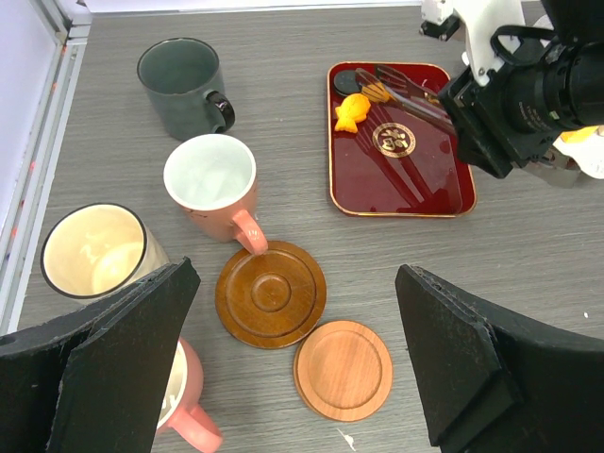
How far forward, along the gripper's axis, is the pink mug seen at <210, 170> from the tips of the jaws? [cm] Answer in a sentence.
I'd say 20.3 centimetres.
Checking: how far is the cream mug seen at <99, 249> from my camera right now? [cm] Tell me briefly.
Approximately 35.7 centimetres.
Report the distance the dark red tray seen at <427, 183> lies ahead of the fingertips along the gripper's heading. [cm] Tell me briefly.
Looks like 24.3 centimetres.
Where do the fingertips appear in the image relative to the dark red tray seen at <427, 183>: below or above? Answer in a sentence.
The fingertips appear below the dark red tray seen at <427, 183> in the image.
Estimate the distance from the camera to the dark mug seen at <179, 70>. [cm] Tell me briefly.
Looks like 44.6 centimetres.
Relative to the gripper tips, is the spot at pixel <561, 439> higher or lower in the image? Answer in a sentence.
In the image, the spot at pixel <561, 439> appears lower than the gripper tips.
